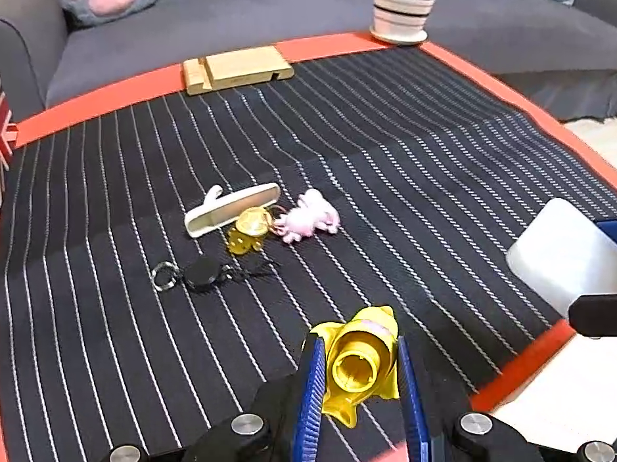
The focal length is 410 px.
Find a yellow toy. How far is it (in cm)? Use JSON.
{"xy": [359, 363], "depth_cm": 12.3}
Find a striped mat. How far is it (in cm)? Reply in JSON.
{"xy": [422, 171], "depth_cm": 35.3}
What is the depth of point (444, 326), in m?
0.251
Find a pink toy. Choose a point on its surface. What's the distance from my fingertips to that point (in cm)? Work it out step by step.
Where the fingertips would meet: pixel (359, 354), depth ~ 13.1 cm
Pink toy: pixel (313, 217), depth ~ 28.5 cm
Forward = object depth - fingertip depth = 28.5 - 13.1 = 15.4 cm
Right of the fingertips ~ -3.3 cm
Down from the fingertips ~ -5.7 cm
Straight-line distance = sqrt(forward**2 + right**2 + down**2) = sqrt(15.4**2 + (-3.3)**2 + (-5.7)**2) = 16.7 cm
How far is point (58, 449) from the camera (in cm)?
16.3
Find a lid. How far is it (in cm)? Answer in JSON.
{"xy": [566, 256], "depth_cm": 15.1}
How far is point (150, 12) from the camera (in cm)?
74.2
